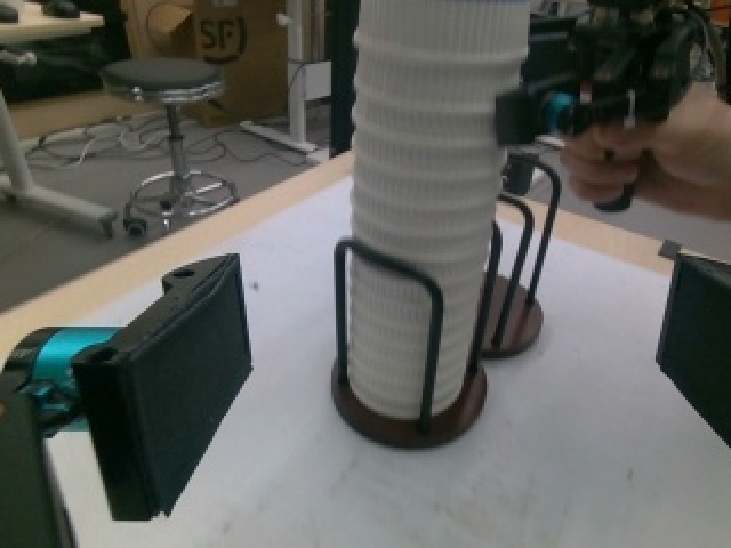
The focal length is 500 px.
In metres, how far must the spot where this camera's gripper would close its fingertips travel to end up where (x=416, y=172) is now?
0.12

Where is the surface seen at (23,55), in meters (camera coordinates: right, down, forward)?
(-1.022, -0.657, 1.567)

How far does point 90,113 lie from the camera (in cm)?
242.3

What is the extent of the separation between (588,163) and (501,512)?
0.682ft

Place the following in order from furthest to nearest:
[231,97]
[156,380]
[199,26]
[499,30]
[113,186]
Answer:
[231,97]
[199,26]
[113,186]
[499,30]
[156,380]

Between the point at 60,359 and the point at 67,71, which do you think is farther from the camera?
the point at 67,71

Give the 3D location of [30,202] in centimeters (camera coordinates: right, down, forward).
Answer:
(-108.8, -23.6, 170.3)

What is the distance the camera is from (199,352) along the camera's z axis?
75 mm

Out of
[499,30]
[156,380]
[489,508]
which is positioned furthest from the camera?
[489,508]

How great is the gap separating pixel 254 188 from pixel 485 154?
1827 millimetres

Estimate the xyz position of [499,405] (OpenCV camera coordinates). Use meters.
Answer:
(0.093, 0.091, 0.338)

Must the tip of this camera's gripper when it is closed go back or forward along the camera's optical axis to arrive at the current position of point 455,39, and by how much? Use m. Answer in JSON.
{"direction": "forward", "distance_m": 0.081}

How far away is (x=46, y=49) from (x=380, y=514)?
2.61 meters

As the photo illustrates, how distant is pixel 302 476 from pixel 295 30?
6.789ft

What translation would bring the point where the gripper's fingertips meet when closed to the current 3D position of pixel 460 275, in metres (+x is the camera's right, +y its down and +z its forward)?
(0.029, -0.006, 0.140)

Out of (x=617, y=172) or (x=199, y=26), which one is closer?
(x=617, y=172)

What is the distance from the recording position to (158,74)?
1.36 m

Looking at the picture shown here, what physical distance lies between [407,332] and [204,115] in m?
2.50

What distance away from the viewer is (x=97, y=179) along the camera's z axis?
1.97 meters

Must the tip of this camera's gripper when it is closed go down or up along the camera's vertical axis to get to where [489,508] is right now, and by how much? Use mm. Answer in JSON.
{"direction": "down", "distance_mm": 127}

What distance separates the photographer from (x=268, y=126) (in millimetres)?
2517

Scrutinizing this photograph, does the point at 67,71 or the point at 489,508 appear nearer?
the point at 489,508

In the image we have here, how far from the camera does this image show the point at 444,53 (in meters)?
0.20

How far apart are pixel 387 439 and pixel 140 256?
0.31 metres

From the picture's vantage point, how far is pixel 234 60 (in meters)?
2.39

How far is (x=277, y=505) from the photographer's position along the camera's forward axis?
276mm

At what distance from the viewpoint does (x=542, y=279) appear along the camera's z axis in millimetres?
469
